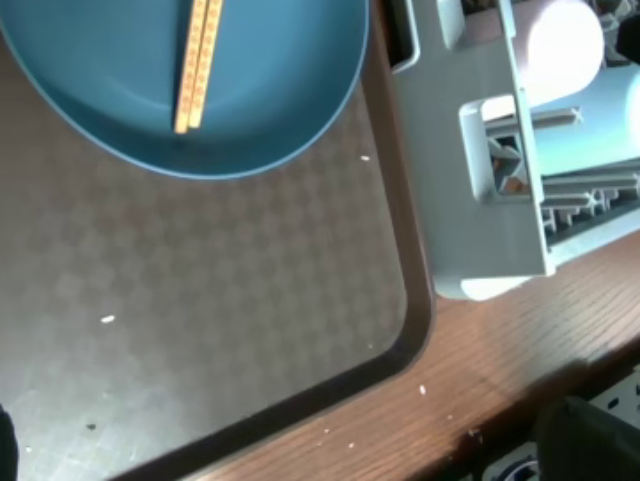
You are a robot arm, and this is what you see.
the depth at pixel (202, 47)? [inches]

Approximately 12.2 in.

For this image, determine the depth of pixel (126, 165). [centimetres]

I'd estimate 31.0 cm.

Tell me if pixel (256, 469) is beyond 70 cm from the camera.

nope

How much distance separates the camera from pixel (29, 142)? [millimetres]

It's about 283 mm away.

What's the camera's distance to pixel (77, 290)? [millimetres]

That's 298 mm.

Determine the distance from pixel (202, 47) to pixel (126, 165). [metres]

About 0.078 m.

